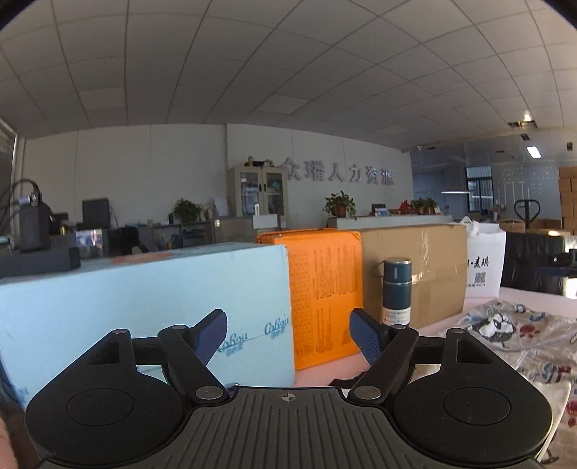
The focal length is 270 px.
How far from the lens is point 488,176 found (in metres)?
4.74

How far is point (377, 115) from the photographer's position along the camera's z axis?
12.105ft

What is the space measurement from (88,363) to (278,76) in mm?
3105

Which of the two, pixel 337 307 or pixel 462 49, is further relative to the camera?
pixel 462 49

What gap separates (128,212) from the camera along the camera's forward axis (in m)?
3.22

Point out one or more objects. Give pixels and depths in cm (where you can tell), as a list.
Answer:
- taped cardboard box (414, 267)
- dark teal flask (397, 290): 52.3 cm
- orange box (326, 295): 54.0 cm
- light blue box (144, 299): 29.3 cm

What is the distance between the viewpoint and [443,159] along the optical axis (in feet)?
17.10

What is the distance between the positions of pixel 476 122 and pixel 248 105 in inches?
146.70

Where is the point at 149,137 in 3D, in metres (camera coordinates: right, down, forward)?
(-2.024, -1.614, 3.301)

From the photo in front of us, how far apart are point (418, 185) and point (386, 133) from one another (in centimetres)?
204.0

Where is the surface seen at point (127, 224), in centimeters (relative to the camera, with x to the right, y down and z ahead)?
(-221.0, -33.1, 321.3)

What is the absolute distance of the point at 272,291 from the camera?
0.42 metres

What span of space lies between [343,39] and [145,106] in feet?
8.07

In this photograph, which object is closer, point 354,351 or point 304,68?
point 354,351

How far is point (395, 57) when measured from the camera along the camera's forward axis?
203.5cm

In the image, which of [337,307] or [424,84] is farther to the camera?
[424,84]

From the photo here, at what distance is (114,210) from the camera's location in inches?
122.58

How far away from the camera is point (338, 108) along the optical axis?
348.2 centimetres
